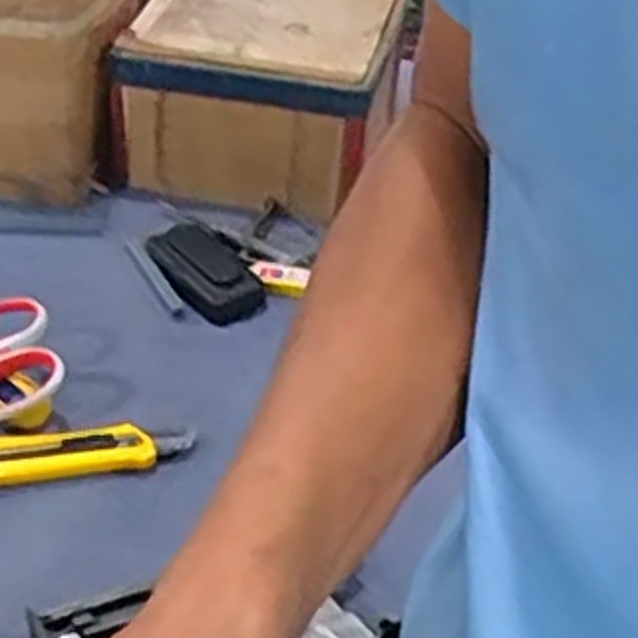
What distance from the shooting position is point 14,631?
0.59 metres

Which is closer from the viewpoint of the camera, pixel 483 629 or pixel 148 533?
pixel 483 629

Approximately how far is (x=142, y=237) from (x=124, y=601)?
37.7cm

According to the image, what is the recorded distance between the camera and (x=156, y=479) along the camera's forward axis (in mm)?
704

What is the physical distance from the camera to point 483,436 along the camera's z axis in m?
0.35

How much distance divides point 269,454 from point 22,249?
1.984 ft

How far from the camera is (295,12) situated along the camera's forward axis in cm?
100.2

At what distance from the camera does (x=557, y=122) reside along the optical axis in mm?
279

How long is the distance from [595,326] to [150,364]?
540 millimetres

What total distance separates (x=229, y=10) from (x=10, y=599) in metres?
0.57

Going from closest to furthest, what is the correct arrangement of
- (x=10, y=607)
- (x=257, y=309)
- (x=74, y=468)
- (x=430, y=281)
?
(x=430, y=281) < (x=10, y=607) < (x=74, y=468) < (x=257, y=309)

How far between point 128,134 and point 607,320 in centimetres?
71.9

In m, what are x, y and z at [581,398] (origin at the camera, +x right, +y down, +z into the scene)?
(0.068, 0.021, 0.306)

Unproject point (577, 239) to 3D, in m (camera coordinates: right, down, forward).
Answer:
(0.064, -0.020, 0.291)

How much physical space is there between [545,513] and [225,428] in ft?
1.43

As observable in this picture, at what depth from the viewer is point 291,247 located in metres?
0.91

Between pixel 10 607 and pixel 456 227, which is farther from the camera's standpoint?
pixel 10 607

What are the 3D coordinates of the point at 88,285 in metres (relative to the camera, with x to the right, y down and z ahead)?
(-0.172, -0.025, 0.860)

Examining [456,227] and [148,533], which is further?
[148,533]

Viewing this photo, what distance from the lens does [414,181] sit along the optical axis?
0.39 metres

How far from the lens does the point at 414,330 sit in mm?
362

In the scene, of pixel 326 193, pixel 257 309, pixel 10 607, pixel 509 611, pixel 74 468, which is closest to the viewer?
pixel 509 611

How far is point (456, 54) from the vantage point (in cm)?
40.5
